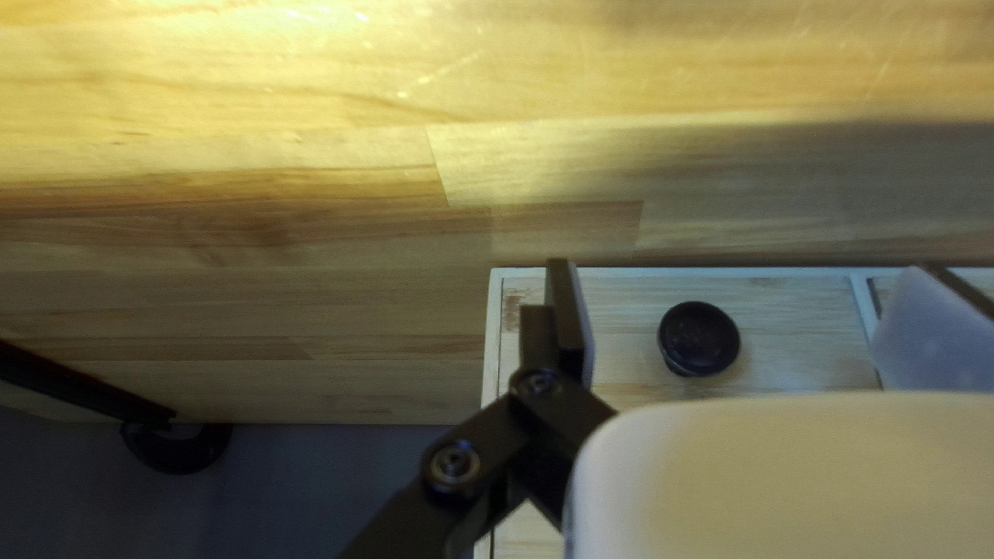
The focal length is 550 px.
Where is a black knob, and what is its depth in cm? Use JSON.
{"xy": [699, 333], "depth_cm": 21.3}
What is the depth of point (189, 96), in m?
0.174
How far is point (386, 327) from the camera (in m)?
0.338
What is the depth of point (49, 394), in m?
0.432
